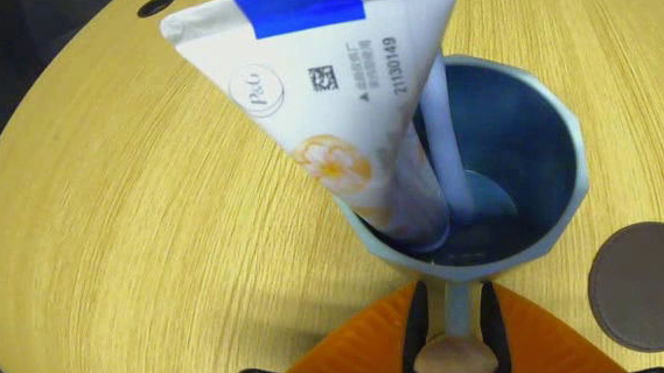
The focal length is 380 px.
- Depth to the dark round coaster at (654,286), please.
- 182 millimetres
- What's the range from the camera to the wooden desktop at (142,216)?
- 310 millimetres
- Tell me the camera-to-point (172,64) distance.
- 404 millimetres
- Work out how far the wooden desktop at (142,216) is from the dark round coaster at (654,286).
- 413 millimetres
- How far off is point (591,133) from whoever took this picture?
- 249 millimetres
